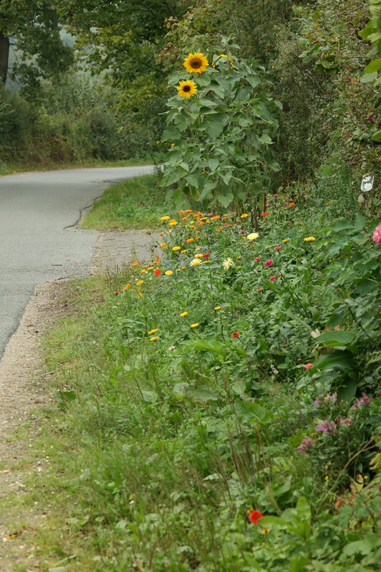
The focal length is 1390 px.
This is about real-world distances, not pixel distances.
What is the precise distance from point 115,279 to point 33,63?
4902 centimetres

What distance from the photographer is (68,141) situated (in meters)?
69.9

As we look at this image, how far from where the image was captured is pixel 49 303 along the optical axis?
47.0 feet

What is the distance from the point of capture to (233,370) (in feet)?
25.5

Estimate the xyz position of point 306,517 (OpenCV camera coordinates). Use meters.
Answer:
(0.41, 0.82, 4.93)

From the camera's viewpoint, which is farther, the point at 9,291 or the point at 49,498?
the point at 9,291

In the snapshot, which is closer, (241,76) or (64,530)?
(64,530)

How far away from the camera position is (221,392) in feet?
23.9

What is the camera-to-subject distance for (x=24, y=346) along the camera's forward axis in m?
11.8

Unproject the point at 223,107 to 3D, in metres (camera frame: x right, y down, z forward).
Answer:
(0.35, -1.90, 14.86)

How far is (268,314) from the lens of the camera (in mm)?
8524

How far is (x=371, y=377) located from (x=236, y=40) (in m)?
13.1

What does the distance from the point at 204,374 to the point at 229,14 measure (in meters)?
12.4

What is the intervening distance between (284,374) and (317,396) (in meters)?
1.23

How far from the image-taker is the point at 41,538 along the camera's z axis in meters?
6.00

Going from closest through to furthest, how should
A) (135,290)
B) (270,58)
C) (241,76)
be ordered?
(135,290)
(241,76)
(270,58)

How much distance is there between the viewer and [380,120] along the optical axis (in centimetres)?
841

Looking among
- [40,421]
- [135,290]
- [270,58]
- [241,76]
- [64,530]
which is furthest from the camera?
[270,58]

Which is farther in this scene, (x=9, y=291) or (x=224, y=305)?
(x=9, y=291)

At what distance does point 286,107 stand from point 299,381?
11.3m

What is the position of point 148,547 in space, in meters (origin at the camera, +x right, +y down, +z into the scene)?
(-0.16, 0.98, 5.22)

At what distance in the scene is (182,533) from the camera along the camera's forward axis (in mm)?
5252

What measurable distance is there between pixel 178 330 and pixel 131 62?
21698mm
